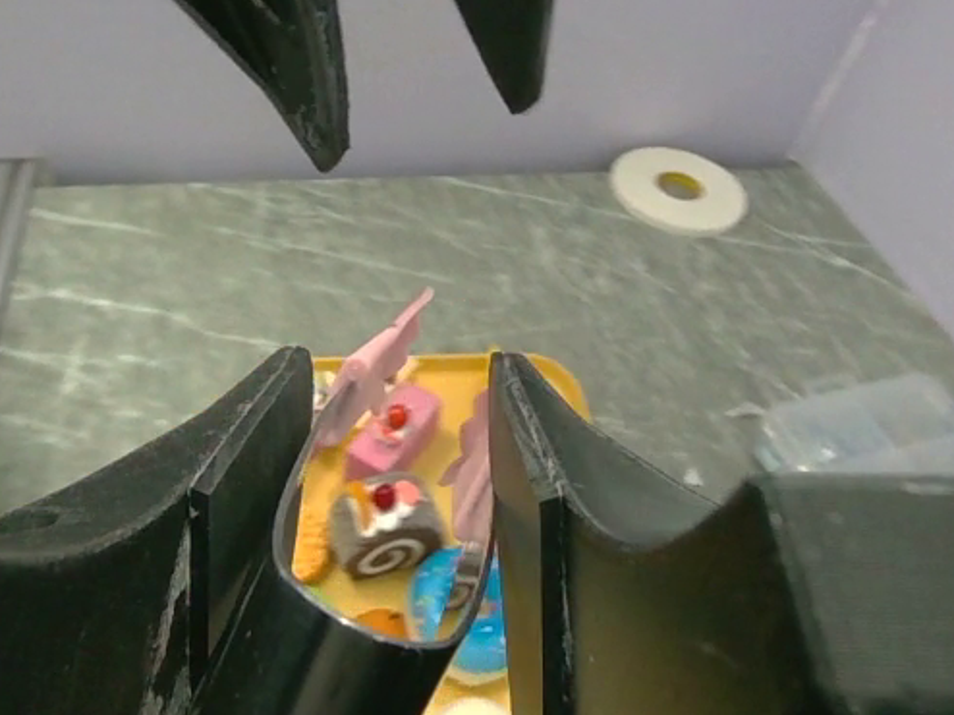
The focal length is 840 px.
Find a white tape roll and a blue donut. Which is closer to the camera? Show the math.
White tape roll: pixel (676, 192), depth ≈ 75.7 cm
Blue donut: pixel (477, 667), depth ≈ 40.7 cm
Comparison: 40.7 < 75.7
Closer to the camera: blue donut
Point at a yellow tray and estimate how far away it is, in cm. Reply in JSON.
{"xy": [450, 375], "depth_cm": 56.5}
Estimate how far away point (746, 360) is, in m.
0.614
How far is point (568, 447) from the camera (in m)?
0.101
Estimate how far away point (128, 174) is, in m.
0.711
